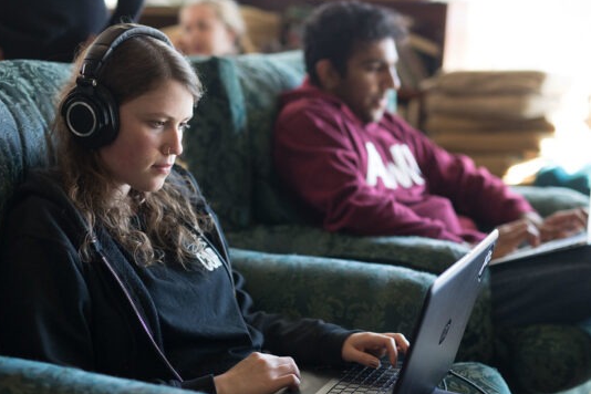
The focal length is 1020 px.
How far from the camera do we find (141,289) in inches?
57.3

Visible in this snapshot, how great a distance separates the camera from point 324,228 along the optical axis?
2.33 m

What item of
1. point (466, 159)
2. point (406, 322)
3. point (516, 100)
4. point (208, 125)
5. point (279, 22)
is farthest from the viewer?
point (279, 22)

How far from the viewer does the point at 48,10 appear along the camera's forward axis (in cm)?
214

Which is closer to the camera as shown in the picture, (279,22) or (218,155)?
(218,155)

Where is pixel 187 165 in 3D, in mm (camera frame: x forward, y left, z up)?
(2263, 240, 70)

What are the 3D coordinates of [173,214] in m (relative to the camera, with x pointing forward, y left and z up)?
(1.63, 0.20, -0.03)

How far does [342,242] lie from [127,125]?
2.89 ft

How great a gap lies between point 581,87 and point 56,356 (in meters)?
3.02

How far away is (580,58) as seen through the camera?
3985mm

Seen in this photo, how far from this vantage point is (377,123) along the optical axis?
2649 mm

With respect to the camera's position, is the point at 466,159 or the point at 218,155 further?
the point at 466,159

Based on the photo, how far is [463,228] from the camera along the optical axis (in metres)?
2.60

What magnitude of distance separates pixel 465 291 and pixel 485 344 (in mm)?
645

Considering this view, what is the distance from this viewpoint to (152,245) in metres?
1.55

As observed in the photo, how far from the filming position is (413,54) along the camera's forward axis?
13.3 ft

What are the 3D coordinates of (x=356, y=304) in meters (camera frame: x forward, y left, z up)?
(1.88, -0.11, -0.20)

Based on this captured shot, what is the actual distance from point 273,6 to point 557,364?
268cm

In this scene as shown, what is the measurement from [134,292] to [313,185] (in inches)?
36.2

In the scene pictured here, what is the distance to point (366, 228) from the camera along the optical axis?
226cm

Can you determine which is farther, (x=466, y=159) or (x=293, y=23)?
(x=293, y=23)

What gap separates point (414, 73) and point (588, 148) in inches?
30.3

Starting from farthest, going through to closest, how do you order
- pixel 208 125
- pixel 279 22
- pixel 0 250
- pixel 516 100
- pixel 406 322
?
pixel 279 22 → pixel 516 100 → pixel 208 125 → pixel 406 322 → pixel 0 250
